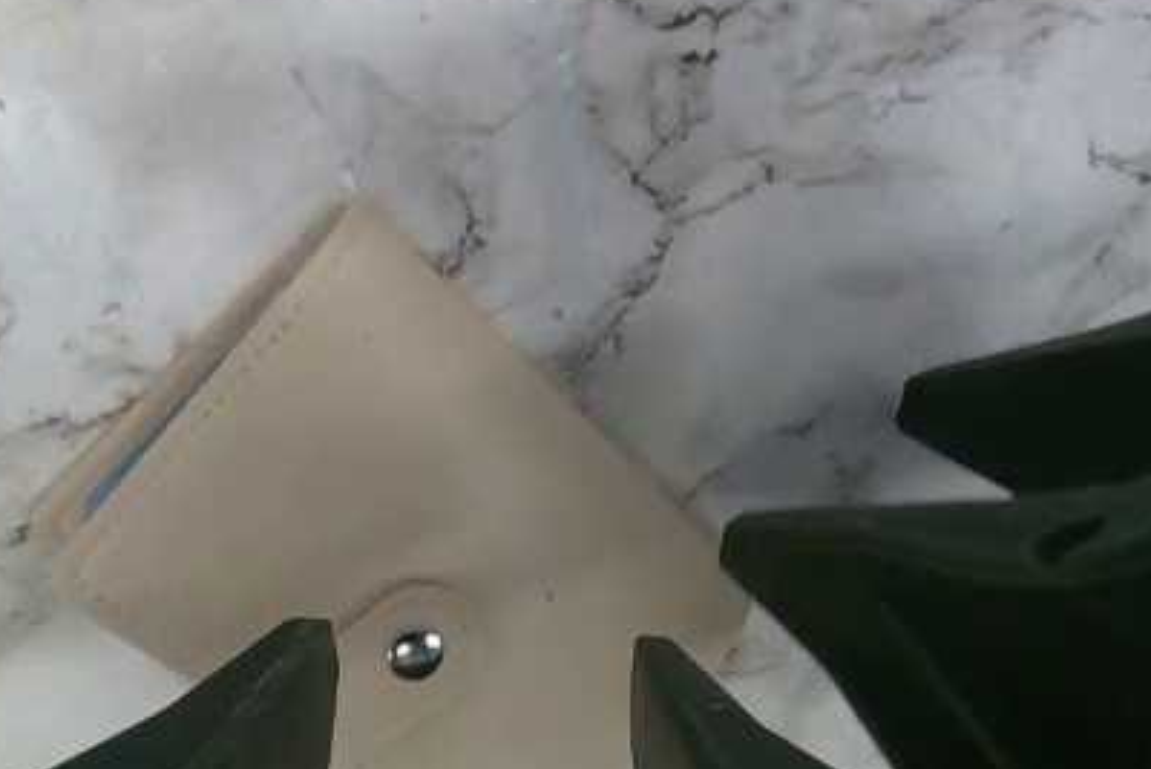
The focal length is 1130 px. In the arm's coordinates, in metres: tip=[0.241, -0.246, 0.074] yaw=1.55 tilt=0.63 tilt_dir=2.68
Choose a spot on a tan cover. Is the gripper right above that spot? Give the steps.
Tan cover: at (375, 468)
Spot straight below the gripper: (409, 567)
Gap right in the image ≈ -0.004 m
Gap up in the image ≈ 0.017 m
Image right, in the arm's axes = (cos(yaw), sin(yaw)) = (cos(1.55), sin(1.55)) = (0.021, 1.000)
Image up, in the arm's axes = (-sin(yaw), cos(yaw)) = (-1.000, 0.021)
Move = gap right * image right + gap up * image up = -0.004 * (0.021, 1.000) + 0.017 * (-1.000, 0.021) = (-0.017, -0.004) m
Goal = tip + move = (0.241, -0.246) + (-0.017, -0.004) = (0.224, -0.250) m
Distance to move = sqrt((-0.017)^2 + (-0.004)^2) = 0.017 m
Lined up (within 0.02 m)? 0.017 < 0.02, so yes
